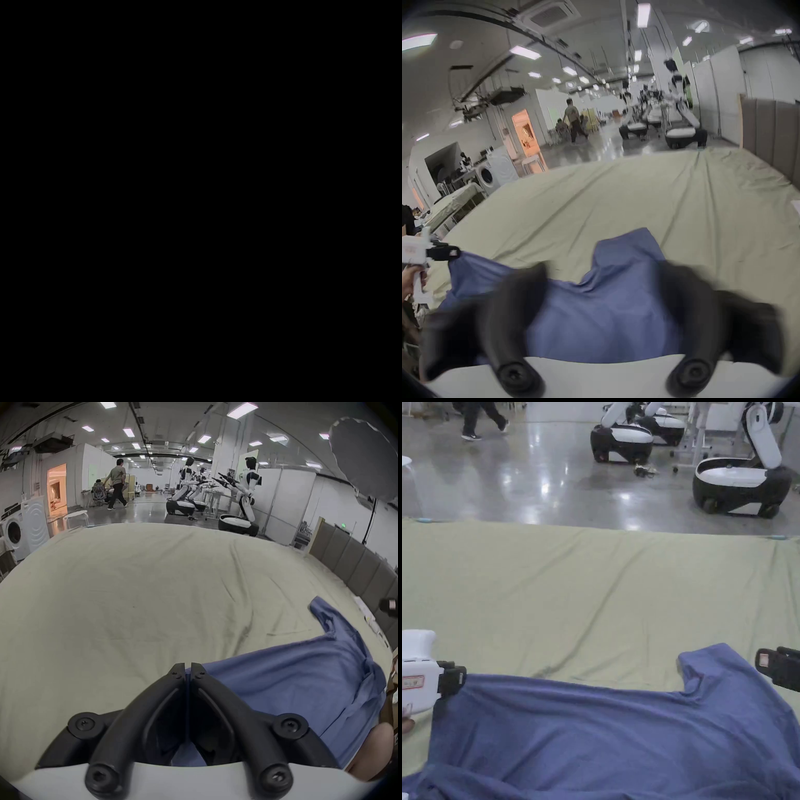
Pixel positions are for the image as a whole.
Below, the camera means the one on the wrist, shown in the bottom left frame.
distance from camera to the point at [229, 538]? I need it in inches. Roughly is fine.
29 in
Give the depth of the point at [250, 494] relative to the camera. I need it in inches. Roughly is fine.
75 in
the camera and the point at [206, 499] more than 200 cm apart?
Yes
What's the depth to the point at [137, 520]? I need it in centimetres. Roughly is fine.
278 cm
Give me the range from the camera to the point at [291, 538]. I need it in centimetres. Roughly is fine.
240 cm
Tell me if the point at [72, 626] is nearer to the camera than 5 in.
No
